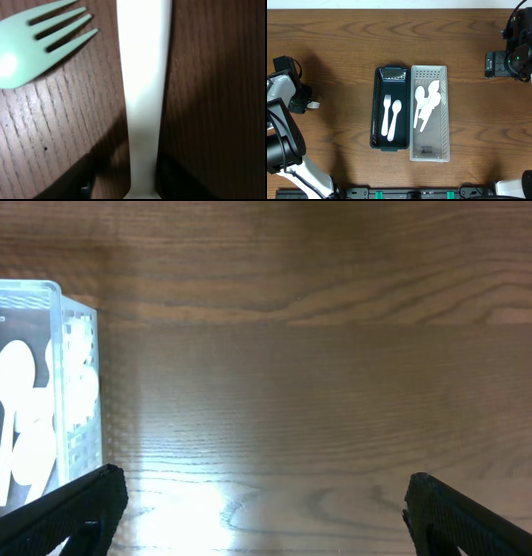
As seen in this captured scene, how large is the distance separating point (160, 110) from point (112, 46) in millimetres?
38

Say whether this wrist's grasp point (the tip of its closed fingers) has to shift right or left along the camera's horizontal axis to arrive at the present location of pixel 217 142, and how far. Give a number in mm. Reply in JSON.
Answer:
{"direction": "right", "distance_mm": 50}

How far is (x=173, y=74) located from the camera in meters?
0.088

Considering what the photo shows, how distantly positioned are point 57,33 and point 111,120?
0.048 metres

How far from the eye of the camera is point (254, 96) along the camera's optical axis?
9.2 centimetres

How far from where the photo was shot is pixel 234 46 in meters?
0.086

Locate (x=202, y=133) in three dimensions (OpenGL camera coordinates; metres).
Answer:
(0.036, -0.018, -0.095)

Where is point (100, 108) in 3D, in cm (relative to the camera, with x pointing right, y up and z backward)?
(-1.6, -0.4, -9.0)

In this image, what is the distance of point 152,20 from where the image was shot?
0.246 feet

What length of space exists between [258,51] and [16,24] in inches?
4.26

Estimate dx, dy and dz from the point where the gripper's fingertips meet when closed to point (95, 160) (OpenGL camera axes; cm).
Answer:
(-1.6, 0.1, -0.2)

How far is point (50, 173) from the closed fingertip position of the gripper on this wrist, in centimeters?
4.2

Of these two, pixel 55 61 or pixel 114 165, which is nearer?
pixel 55 61

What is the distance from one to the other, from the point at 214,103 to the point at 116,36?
0.192 ft

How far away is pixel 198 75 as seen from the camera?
88 mm

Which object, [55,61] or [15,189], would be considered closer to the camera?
[55,61]

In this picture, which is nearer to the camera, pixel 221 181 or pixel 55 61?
pixel 55 61

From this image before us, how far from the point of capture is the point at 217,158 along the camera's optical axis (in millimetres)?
99

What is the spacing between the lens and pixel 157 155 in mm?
96

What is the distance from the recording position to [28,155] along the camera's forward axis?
0.095 metres

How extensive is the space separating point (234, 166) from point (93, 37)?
0.332 ft

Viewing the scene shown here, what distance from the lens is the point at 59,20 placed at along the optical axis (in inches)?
3.00

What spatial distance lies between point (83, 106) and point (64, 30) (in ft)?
0.120

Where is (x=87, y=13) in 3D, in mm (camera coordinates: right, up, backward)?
(-21, 39, -80)

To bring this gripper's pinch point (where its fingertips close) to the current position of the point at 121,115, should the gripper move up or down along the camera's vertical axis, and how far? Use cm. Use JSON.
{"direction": "up", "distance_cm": 2.6}
